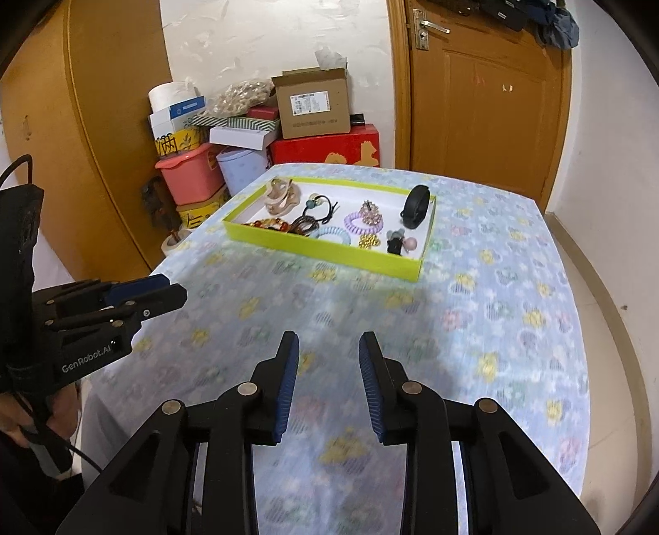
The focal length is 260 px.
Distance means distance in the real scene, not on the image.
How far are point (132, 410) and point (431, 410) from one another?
278 millimetres

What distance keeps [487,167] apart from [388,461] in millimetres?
1219

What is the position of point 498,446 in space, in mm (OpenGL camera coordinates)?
(47, -48, -45)

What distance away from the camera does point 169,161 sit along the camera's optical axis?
2.447 ft

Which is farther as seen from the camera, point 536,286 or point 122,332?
point 536,286

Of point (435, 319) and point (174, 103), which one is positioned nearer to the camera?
point (435, 319)

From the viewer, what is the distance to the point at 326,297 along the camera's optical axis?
265 millimetres

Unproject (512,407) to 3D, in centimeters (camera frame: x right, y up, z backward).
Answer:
(15.7, -11.8, -15.1)

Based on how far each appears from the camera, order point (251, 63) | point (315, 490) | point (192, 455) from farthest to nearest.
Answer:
point (251, 63) → point (315, 490) → point (192, 455)

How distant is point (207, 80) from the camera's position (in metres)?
0.78

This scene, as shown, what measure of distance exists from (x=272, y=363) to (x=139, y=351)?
0.812 ft

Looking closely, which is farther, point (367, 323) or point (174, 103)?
point (174, 103)

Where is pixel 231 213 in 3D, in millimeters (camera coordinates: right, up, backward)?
(-148, 81, -360)

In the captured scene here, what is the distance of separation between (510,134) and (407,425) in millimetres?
1267

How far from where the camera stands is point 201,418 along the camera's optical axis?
0.211 feet

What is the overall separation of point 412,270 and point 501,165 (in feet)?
3.60

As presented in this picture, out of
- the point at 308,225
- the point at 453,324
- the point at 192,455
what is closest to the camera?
the point at 192,455

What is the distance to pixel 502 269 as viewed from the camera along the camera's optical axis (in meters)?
0.27

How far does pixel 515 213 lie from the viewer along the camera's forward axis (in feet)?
1.15

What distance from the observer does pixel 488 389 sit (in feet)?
0.56

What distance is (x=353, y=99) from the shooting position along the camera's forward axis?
2.812 ft

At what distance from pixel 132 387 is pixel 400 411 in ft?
0.92

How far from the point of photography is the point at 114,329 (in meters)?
0.09
